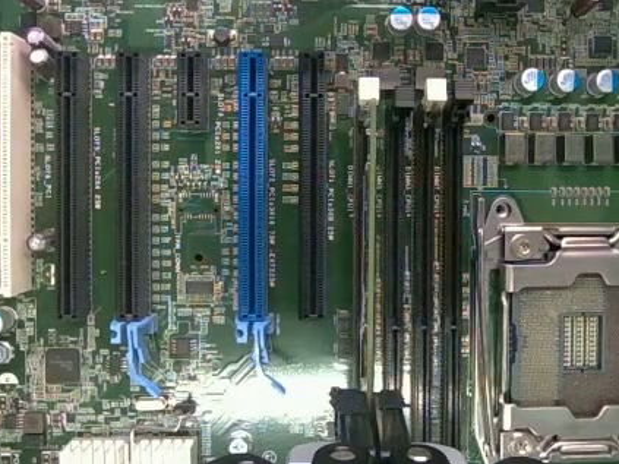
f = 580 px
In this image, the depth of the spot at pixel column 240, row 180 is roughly 7.9 inches.
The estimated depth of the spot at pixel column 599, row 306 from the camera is 8.0 inches.
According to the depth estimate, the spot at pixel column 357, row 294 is 8.1 inches from the camera.
